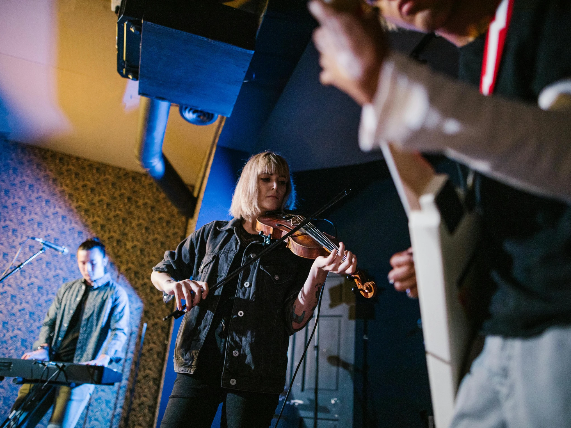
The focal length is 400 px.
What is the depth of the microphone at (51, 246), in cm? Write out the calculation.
Edge pixels: (30, 238), (68, 251)
True size across the line of sight ≈ 34.9 cm
Size in the image = sqrt((68 - 30)^2 + (251 - 238)^2) = 40 px
Depth = focal length * true size / size in the image = 400 * 34.9 / 40 = 349.0 cm
